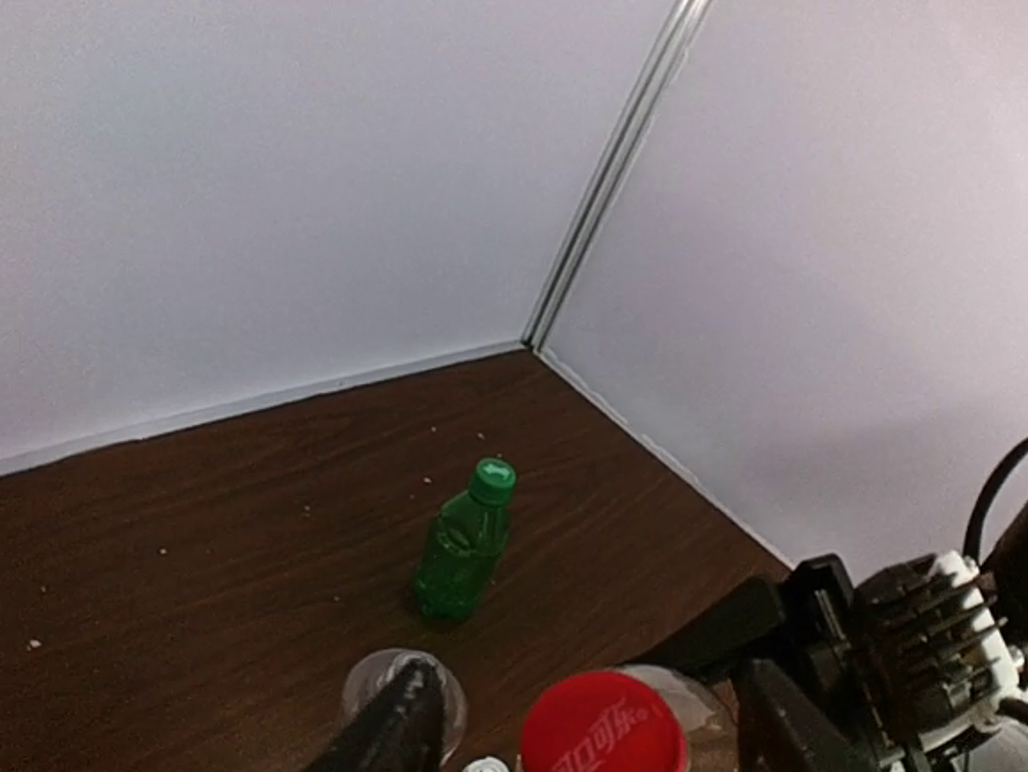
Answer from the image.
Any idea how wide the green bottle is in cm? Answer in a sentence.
The green bottle is roughly 5.7 cm across.

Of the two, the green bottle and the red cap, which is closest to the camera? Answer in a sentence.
Depth-wise, of the green bottle and the red cap, the nearer is the red cap.

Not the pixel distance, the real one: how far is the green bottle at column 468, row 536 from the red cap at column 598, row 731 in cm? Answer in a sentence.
From the green bottle at column 468, row 536 to the red cap at column 598, row 731 it is 34.7 cm.

